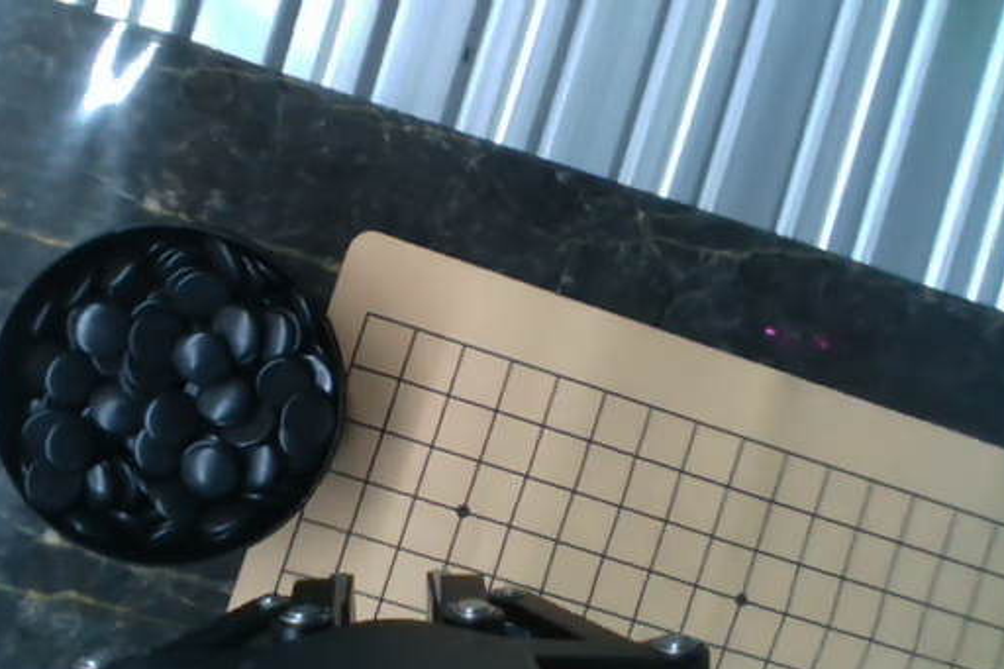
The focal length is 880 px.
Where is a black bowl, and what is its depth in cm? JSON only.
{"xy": [104, 479], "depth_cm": 33.7}
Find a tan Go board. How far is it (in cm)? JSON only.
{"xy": [675, 487], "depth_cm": 40.5}
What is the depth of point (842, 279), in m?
0.414
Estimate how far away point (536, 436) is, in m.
0.397
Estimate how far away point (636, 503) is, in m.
0.403
